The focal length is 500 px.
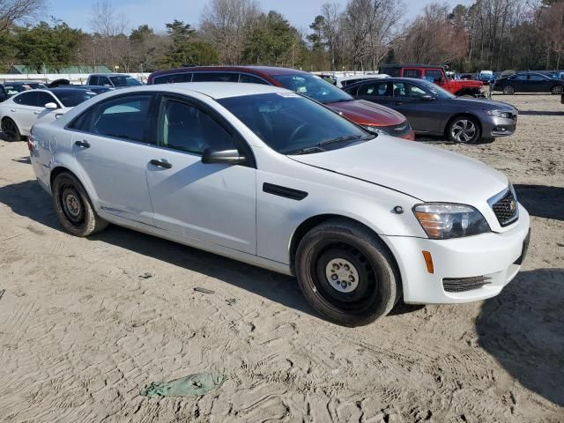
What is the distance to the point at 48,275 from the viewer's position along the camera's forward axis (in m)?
4.50

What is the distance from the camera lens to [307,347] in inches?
130

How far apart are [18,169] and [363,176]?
25.5 feet

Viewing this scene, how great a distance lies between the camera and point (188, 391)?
2.88 meters

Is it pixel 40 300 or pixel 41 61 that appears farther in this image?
pixel 41 61

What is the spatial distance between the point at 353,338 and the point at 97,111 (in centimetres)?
344

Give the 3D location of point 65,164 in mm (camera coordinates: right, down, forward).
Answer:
(-2220, -484, 5145)

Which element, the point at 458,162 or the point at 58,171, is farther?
the point at 58,171

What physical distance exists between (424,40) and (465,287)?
6937 cm

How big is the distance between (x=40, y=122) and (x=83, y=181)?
139 cm

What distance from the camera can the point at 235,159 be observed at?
3.74 meters

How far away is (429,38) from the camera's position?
66.2m

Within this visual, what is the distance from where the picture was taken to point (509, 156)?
9.62 m

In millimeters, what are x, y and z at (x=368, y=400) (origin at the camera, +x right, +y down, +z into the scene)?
(483, 1052, 2791)

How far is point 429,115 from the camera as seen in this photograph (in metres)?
11.5

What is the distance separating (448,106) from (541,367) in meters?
9.11

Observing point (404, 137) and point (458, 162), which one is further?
point (404, 137)

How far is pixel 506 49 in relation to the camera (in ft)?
245

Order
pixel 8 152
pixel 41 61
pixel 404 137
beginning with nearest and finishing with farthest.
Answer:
pixel 404 137
pixel 8 152
pixel 41 61

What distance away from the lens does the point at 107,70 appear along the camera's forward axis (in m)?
56.4

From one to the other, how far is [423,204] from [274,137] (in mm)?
1320

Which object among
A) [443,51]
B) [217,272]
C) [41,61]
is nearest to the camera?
[217,272]

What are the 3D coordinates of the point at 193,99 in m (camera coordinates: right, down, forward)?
(-0.75, -0.95, 4.22)
